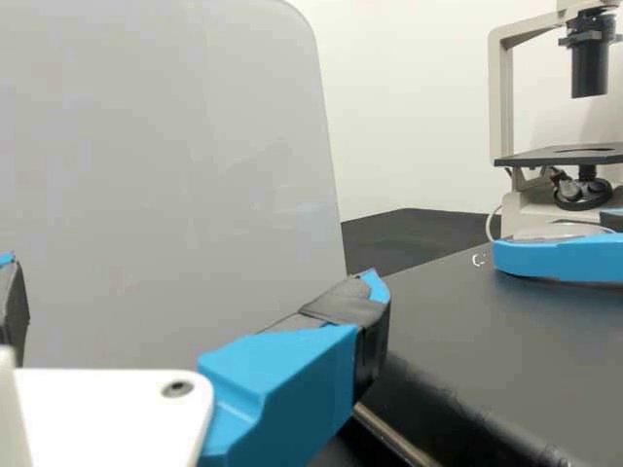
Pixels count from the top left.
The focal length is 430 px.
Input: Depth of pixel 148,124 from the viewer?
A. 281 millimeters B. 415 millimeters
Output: A.
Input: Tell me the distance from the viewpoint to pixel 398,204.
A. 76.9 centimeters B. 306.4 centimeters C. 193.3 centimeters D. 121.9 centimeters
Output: D.
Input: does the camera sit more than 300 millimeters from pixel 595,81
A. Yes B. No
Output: A.
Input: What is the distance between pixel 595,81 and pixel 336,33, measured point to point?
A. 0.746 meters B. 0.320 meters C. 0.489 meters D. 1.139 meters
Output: A.
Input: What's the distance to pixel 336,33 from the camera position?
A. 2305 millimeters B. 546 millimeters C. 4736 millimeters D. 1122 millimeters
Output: D.
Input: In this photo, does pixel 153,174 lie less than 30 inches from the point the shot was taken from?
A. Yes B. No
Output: A.
